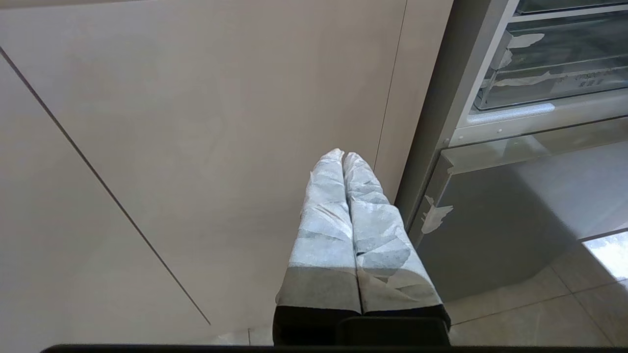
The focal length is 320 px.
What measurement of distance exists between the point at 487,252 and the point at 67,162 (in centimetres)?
92.8

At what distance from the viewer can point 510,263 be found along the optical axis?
3.249 feet

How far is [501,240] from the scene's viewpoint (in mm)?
821

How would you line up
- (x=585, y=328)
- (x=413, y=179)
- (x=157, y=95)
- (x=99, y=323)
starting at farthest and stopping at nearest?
1. (x=585, y=328)
2. (x=99, y=323)
3. (x=413, y=179)
4. (x=157, y=95)

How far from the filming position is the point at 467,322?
111.2 centimetres

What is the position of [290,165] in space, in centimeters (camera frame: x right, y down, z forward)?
(-3.6, -2.0, 55.2)

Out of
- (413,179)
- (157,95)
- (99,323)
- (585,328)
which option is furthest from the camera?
(585,328)

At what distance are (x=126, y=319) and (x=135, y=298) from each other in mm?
118

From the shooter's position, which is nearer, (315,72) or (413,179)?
(315,72)

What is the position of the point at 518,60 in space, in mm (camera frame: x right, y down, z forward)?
(325, -184, 508)

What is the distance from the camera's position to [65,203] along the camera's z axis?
19.26 inches

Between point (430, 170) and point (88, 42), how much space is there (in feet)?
1.80

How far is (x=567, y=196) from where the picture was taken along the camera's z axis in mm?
715

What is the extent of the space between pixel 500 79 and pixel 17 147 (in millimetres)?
694

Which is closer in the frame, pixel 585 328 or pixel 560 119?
pixel 560 119

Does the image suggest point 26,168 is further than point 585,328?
No

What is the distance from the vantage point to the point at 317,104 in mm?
473

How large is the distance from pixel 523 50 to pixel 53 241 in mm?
814

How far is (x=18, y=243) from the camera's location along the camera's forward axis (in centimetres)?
52.7

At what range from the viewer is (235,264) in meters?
0.75

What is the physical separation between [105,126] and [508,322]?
4.281ft

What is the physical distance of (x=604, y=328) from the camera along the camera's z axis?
3.636ft

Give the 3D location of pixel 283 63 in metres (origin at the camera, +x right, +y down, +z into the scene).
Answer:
(-0.035, -0.144, 0.413)
